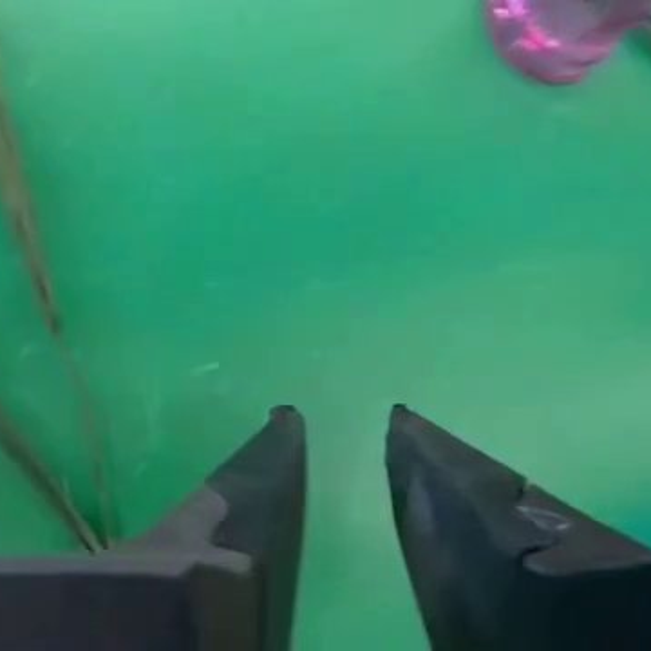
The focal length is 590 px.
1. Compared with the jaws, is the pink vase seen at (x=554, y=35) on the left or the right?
Right
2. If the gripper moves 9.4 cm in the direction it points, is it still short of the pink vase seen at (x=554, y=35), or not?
Yes
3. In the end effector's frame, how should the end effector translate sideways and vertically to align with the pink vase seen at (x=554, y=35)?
11.0 cm to the right; 9.3 cm up
